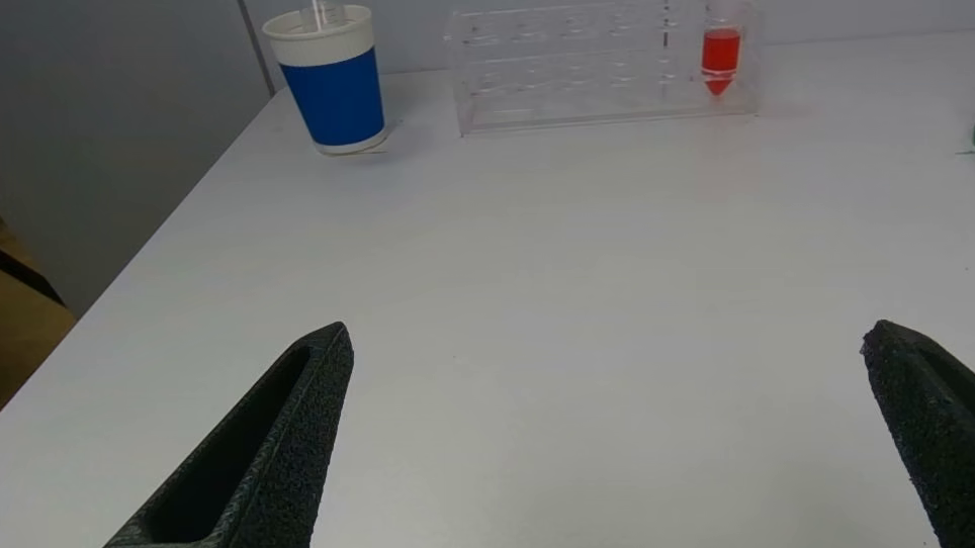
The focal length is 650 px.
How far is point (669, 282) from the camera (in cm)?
35.8
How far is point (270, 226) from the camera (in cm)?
43.8
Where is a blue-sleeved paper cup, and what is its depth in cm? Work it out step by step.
Location: (326, 57)
Edge pixels: (288, 85), (377, 74)
Size in pixels = sqrt((377 - 288)^2 + (85 - 74)^2) = 90 px
Actual size: about 6.6 cm
Distance = focal length * actual size / size in pixels = 650 * 6.6 / 90 = 47.7 cm
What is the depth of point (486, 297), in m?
0.360
